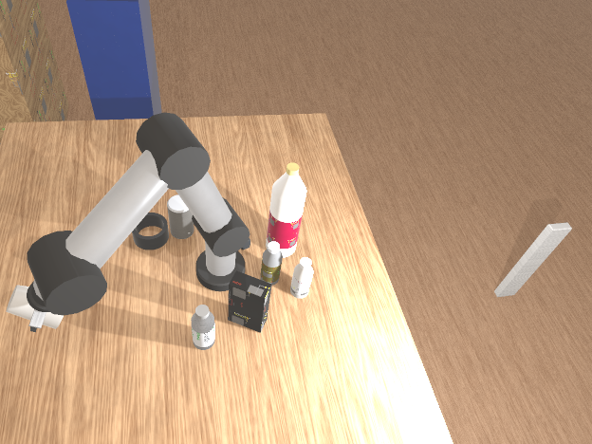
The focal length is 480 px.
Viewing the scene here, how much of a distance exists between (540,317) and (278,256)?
6.102ft

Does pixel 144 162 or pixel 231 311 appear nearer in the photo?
pixel 144 162

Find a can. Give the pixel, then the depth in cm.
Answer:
[179, 218], 128.6 cm

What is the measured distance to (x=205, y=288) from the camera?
126.3 cm

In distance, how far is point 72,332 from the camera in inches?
44.99

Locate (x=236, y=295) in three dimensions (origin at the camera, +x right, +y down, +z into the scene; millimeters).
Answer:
(-138, 171, 1109)

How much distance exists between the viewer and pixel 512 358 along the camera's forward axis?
229.9cm

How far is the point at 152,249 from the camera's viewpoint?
1.323 metres

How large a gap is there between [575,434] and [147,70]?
2.347m

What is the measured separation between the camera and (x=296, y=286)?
1243mm

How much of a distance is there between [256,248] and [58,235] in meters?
0.624

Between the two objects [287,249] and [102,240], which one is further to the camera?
[287,249]

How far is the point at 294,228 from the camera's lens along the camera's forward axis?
127.1cm

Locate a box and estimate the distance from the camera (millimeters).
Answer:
(249, 301), 1107 millimeters

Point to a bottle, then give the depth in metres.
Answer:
(271,263), 1.217 metres

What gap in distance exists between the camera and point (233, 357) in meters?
1.150

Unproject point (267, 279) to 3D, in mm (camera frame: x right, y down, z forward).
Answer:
(-77, 153, 1273)

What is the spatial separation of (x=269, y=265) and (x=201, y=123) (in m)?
0.711

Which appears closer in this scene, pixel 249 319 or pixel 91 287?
pixel 91 287

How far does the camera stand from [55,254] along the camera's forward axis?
797 mm
